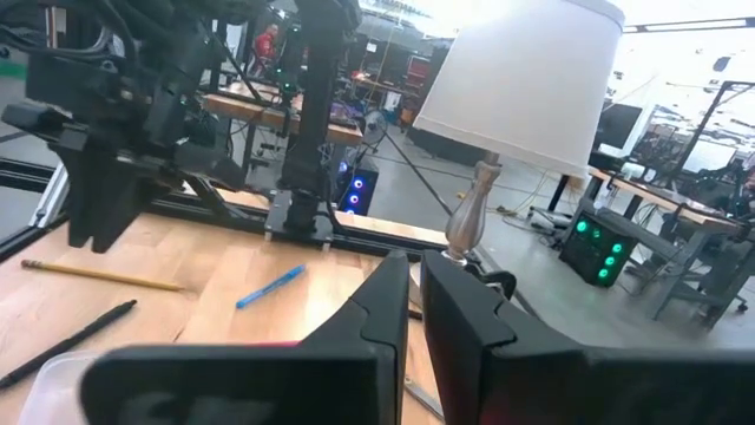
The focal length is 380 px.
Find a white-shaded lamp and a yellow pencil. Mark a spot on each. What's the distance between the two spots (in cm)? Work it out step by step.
White-shaded lamp: pixel (517, 90), depth ≈ 49.9 cm
Yellow pencil: pixel (35, 265), depth ≈ 46.9 cm
Gap across the image ≈ 64.6 cm
Depth gap = 49.9 − 46.9 = 3.0 cm
Straight-line distance = √(gap across the image² + depth gap²) = √(64.6² + 3.0²) = 64.7 cm
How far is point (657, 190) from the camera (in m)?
3.481
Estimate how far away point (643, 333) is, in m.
2.809
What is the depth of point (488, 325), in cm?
6.6
